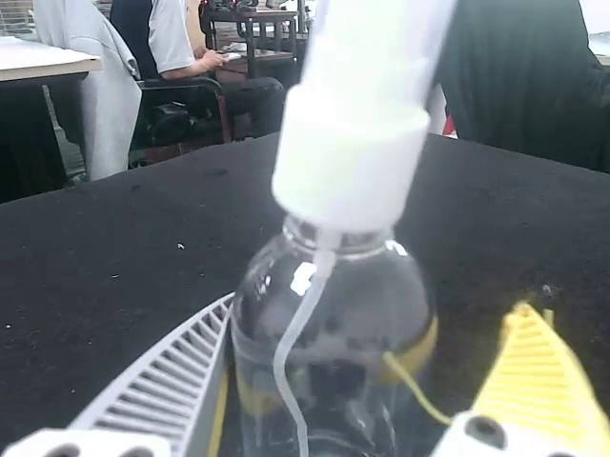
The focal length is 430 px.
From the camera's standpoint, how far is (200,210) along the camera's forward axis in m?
0.346

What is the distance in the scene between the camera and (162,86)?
5.150ft

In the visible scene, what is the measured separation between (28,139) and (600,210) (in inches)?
49.70

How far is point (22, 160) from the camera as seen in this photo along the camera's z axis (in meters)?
1.172

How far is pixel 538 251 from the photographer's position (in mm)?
290

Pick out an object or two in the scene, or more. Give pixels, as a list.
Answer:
- spray-topped bottle [329,314]

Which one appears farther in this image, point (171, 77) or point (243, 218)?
point (171, 77)

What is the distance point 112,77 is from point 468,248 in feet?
4.002

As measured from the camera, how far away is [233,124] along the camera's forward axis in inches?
68.16

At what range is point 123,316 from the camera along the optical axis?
23.0 cm

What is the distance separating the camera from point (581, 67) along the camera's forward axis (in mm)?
679

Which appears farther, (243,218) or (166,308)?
(243,218)

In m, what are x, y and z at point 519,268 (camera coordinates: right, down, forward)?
(0.141, 0.028, 0.272)

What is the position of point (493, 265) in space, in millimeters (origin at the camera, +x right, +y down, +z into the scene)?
(126, 26, 276)

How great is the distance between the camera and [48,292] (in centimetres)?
24.8

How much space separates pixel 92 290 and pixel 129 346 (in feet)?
0.188

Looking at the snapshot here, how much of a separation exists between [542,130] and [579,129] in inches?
2.89

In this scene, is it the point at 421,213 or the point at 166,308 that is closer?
the point at 166,308
